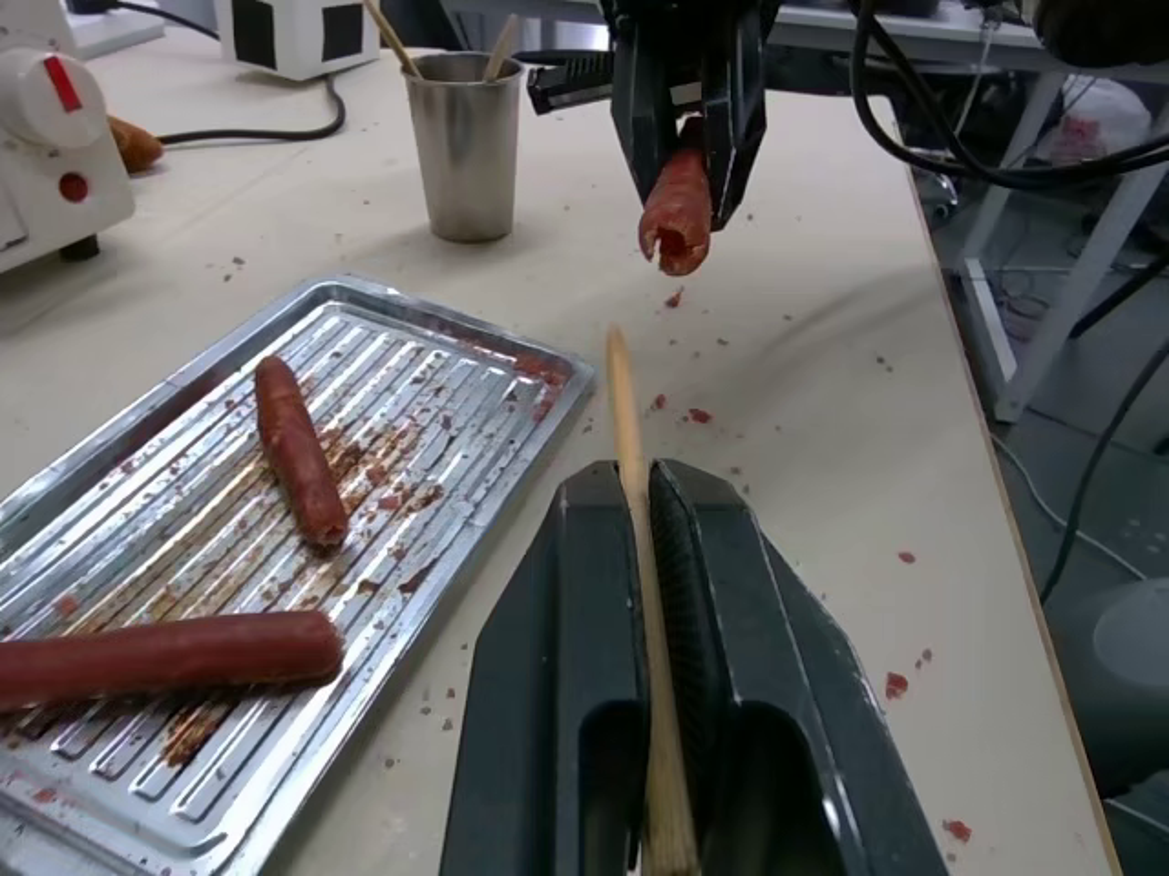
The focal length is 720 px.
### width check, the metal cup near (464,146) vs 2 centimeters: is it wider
yes

